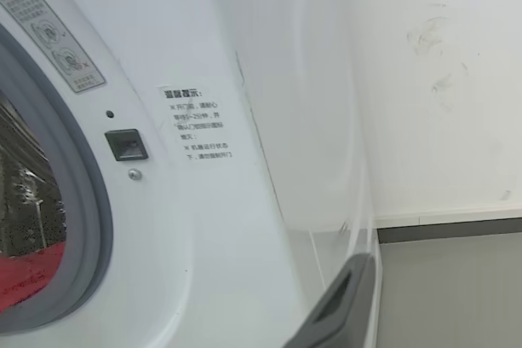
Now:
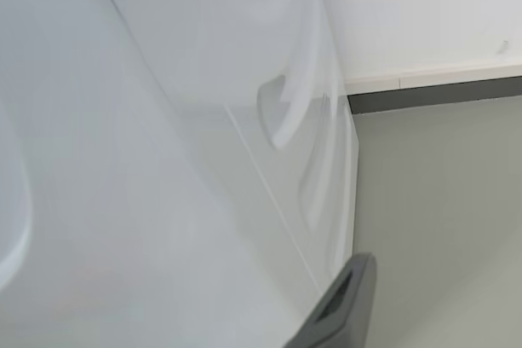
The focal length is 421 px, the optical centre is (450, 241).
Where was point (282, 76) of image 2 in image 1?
[342, 225]
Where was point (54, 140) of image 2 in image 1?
[215, 276]
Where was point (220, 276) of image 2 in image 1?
out of view
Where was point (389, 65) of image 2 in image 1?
[413, 206]
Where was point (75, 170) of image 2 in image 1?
[219, 294]
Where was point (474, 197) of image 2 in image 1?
[481, 318]
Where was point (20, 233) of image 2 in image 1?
[155, 335]
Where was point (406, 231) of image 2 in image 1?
[422, 346]
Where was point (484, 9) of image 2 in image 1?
[492, 167]
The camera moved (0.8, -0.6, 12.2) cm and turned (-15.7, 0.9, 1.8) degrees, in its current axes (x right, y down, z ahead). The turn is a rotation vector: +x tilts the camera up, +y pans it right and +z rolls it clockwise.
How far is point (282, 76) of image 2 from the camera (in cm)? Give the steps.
Match in image 1: (342, 225)
Lens distortion: small
With the camera's turn undone = (342, 225) rotated by (15.7, -0.9, -1.8) degrees = (327, 109)
Shift in x = 327 − 282 = 45 px
Pixels from centre = 327 − 450 = -123 px
Depth = (focal length × move right − pixels from centre × move ahead) ÷ shift = (421 × 0.8 − (-123) × 12.2) ÷ 45 = (336.8 − (-1500.6)) ÷ 45 = 1837.4 ÷ 45 = 40.8 cm
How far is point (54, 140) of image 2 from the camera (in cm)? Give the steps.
Match in image 1: (215, 276)
Lens distortion: too large to triangulate
Depth by eye ≈ 21.3 cm
